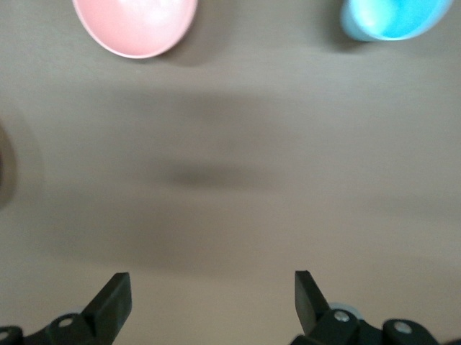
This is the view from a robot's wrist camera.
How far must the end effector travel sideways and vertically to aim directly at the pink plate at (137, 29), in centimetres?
10.2 left; 21.3 up
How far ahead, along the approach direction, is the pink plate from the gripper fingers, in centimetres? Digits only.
19.7
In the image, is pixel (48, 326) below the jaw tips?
yes
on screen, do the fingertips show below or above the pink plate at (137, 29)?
below
